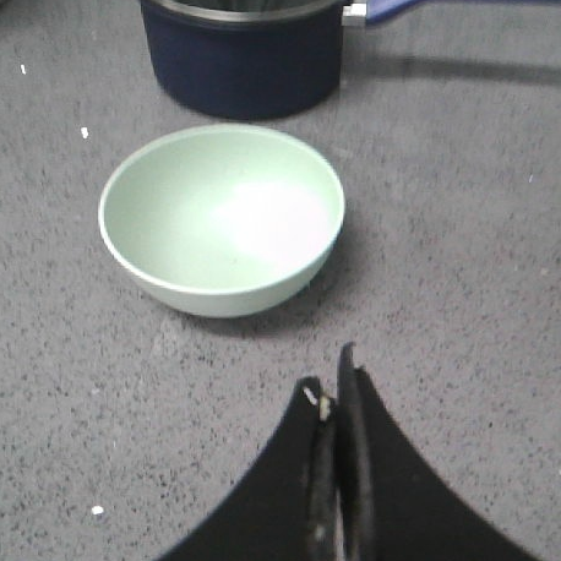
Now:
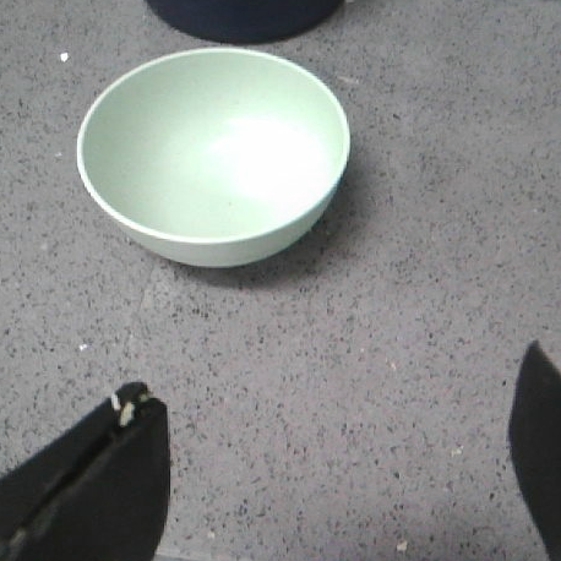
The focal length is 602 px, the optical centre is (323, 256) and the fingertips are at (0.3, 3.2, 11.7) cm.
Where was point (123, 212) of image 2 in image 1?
[138, 267]
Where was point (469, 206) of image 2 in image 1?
[455, 263]
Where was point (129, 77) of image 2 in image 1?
[146, 150]
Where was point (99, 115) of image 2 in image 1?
[119, 183]
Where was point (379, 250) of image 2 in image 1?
[372, 303]
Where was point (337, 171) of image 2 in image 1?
[333, 231]
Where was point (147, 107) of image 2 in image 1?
[162, 176]
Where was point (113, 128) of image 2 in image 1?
[131, 193]
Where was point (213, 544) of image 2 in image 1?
out of view
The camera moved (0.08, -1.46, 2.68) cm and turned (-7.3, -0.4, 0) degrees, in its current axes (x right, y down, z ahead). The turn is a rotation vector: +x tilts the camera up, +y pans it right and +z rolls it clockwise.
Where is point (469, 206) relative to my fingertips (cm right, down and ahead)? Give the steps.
Same point in image 1: (455, 263)
Lens distortion: small
With the camera's turn undone = (455, 263) rotated by (7.3, 0.4, 0) degrees = (460, 186)
Parallax in y = 186 - 206 = -20 px
Pixels from centre = 186 - 256 = -70 px
Depth = (focal length · move down - pixels from centre · move ahead) / parallax = (602 · (-1.46) - (-70) · 2.68) / (-20) = (-878.92 - (-187.6)) / (-20) = -691.32 / (-20) = 34.6 cm
Right of the camera = (x - centre x) · depth / focal length = (469 - 323) · 34.6 / 602 = 8.4 cm
Down from the camera = (y - centre y) · depth / focal length = (206 - 256) · 34.6 / 602 = -2.9 cm
From the fingertips = (right, down, depth) - fingertips = (8.4, -2.9, 34.6) - (0.3, 3.2, 11.7) = (8.1, -6.1, 22.9) cm
Between the fingers? no
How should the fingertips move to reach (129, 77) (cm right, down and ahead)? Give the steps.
Same point in image 1: (146, 150)
Lens distortion: small
With the camera's turn undone = (146, 150) rotated by (7.3, 0.4, 0) degrees = (145, 69)
Parallax in x = 145 - 129 = 16 px
Pixels from centre = 145 - 323 = -178 px
Depth = (focal length · move right - pixels from centre · move ahead) / parallax = (602 · 0.08 - (-178) · 2.68) / 16 = (48.16 - (-477.04)) / 16 = 525.2 / 16 = 32.8 cm
Right of the camera = (x - centre x) · depth / focal length = (129 - 323) · 32.8 / 602 = -10.6 cm
Down from the camera = (y - centre y) · depth / focal length = (77 - 256) · 32.8 / 602 = -9.8 cm
From the fingertips = (right, down, depth) - fingertips = (-10.6, -9.8, 32.8) - (0.3, 3.2, 11.7) = (-10.9, -13.0, 21.1) cm
Between the fingers? no
